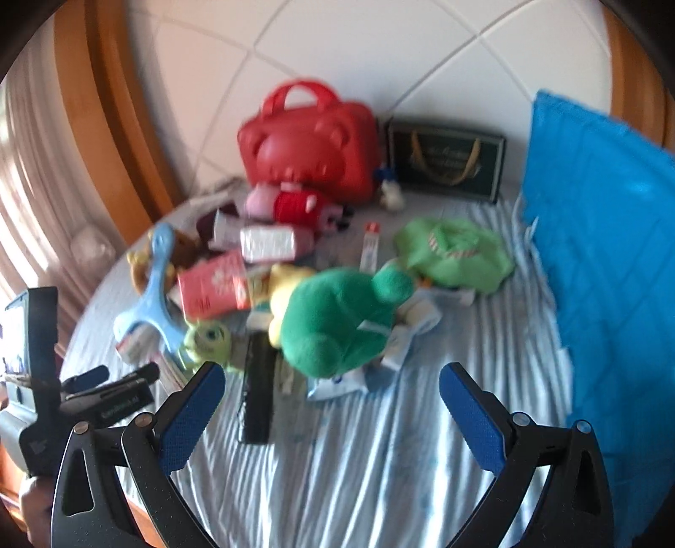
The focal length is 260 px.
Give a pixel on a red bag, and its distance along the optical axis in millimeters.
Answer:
(309, 138), 431 millimeters

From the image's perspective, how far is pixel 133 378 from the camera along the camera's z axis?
15.5 centimetres

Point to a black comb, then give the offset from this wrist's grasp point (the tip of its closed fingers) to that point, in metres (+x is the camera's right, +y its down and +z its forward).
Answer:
[258,392], offset (-0.087, 0.086, 0.150)

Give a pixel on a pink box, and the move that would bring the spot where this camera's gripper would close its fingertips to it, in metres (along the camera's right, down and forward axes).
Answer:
(213, 285), offset (-0.181, -0.040, 0.235)

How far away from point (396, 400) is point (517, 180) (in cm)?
71.4

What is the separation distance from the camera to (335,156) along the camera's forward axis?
447 millimetres

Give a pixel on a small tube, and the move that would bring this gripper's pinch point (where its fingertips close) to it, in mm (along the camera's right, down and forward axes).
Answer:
(370, 244), offset (59, -105, 277)

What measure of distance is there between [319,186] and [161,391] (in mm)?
467

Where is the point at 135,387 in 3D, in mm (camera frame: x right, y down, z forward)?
(-145, 73, 141)

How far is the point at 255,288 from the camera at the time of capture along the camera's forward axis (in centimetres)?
31.8

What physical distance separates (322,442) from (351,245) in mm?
334

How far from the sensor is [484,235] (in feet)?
1.365

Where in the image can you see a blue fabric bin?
(608, 236)

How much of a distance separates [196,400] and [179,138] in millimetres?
969

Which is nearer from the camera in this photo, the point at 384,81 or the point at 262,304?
the point at 262,304

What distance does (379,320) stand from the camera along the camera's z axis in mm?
235

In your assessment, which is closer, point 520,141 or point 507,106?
point 507,106

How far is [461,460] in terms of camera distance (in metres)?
0.202

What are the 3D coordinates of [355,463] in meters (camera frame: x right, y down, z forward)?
(0.024, 0.183, 0.227)

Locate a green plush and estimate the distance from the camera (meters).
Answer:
[333,320], 0.219 meters

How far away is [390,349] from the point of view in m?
0.296

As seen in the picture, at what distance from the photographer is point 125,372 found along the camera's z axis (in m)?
0.340

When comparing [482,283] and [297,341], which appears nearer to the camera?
[297,341]
